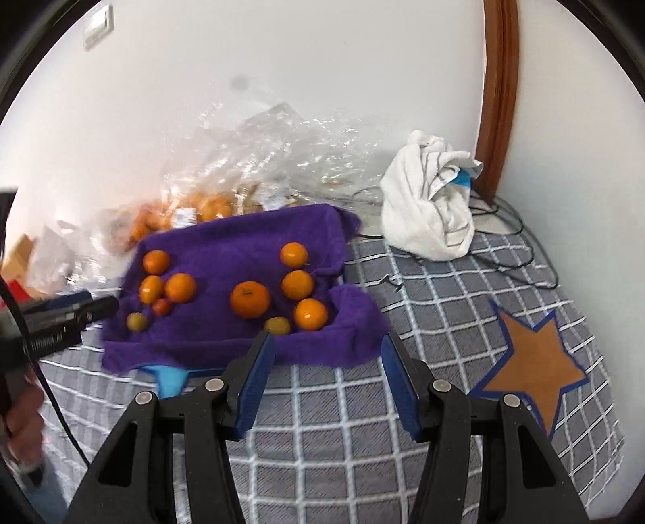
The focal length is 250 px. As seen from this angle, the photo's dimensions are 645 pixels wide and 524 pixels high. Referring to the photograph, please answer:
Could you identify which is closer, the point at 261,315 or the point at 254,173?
the point at 261,315

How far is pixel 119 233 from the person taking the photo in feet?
1.147

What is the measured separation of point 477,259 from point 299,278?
0.252 m

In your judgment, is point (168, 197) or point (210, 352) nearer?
point (210, 352)

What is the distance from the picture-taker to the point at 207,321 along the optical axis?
27.0 centimetres

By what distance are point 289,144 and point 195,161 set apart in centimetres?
18.2

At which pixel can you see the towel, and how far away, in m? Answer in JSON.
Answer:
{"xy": [226, 246], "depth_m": 0.353}

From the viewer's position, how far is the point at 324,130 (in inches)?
13.55

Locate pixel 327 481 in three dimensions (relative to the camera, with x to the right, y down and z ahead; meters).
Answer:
(-0.001, 0.174, 0.155)

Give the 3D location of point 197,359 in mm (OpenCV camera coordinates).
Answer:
(-135, 89, 222)

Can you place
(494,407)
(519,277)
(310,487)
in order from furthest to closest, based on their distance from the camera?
(519,277), (310,487), (494,407)

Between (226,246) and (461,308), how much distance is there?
1.095 ft

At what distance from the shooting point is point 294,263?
303 mm

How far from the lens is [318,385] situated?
219 millimetres

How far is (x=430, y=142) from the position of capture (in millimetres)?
415

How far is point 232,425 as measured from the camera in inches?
2.37

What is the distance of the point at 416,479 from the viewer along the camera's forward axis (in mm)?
145

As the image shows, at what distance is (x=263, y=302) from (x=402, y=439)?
19.5 centimetres
